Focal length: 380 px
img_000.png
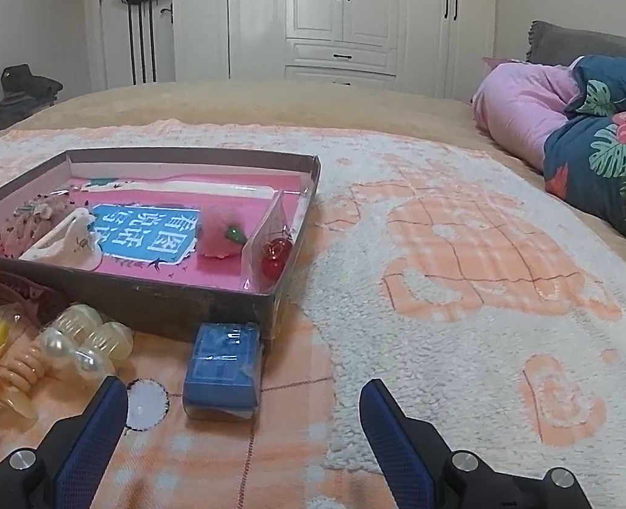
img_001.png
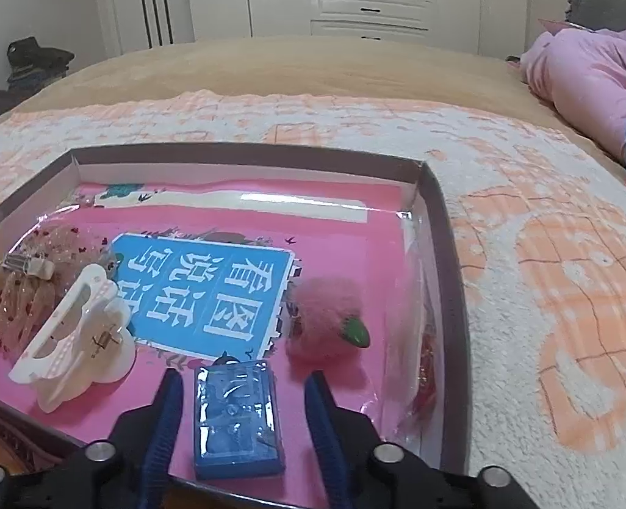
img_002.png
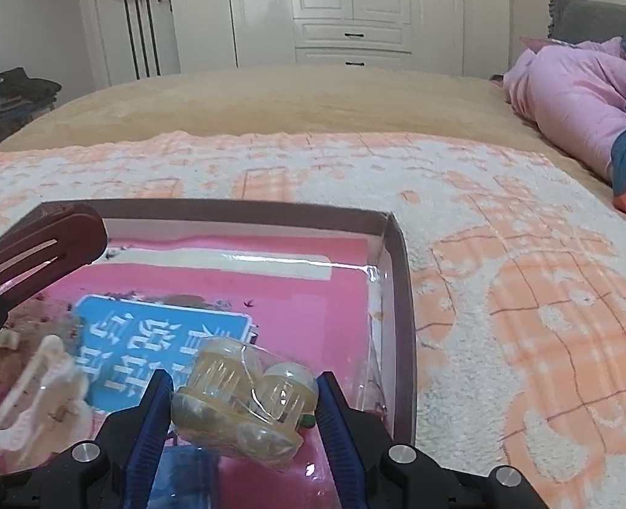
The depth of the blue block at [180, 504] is 10.4 cm.
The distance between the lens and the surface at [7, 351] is 15.0 cm.
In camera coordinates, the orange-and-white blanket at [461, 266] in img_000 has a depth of 28.2 cm.
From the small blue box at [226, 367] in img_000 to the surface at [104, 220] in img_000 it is 22.0 cm.
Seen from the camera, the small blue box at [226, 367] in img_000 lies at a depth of 14.7 cm.
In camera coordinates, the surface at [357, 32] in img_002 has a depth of 220.7 cm.
